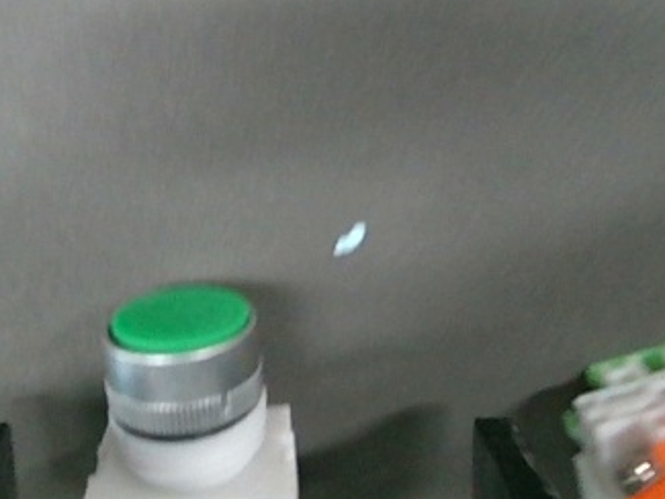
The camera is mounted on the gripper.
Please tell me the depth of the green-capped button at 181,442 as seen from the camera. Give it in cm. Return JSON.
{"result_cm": 13.4}

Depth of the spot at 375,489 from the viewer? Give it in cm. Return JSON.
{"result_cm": 17.0}

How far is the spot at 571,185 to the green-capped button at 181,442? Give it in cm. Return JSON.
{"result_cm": 8.5}

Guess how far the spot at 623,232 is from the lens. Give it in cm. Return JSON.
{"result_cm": 15.5}

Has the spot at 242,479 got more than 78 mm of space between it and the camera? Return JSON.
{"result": true}

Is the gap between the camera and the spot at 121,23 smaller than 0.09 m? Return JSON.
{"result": false}

